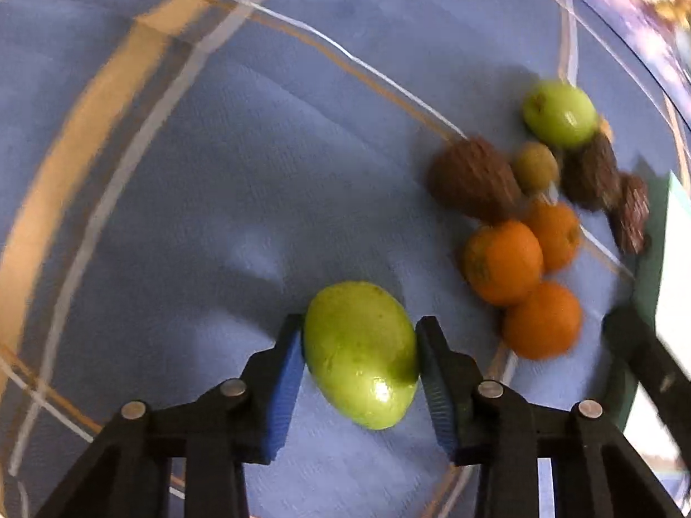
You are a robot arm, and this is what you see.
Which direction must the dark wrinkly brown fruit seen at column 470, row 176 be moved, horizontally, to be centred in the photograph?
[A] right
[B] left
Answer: [B] left
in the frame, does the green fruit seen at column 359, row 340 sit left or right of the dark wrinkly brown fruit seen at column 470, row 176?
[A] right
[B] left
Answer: [B] left
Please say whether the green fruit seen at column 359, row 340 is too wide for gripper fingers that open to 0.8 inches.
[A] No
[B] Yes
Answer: [B] Yes
